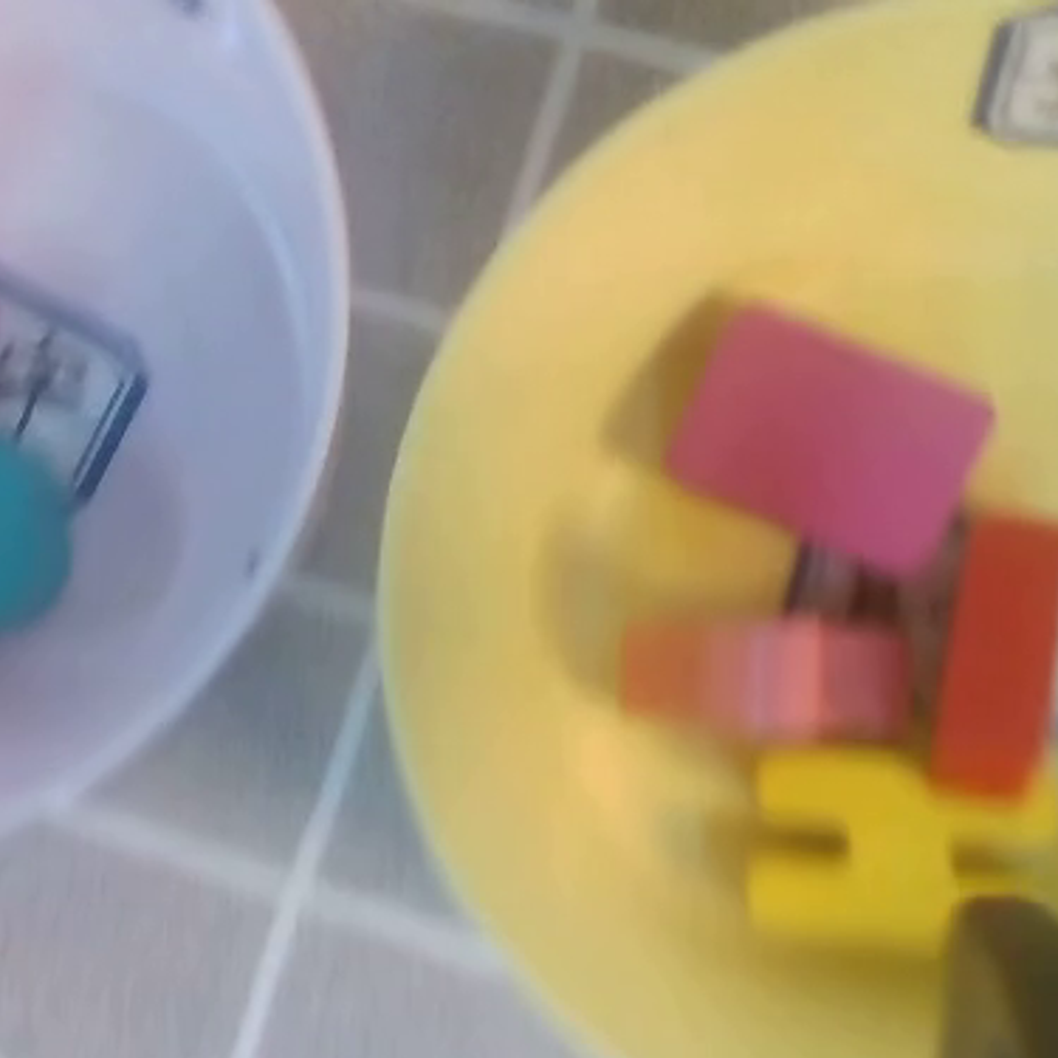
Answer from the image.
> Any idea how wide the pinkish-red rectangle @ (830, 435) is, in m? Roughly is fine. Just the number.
0.02
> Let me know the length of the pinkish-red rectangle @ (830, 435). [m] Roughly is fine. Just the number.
0.03
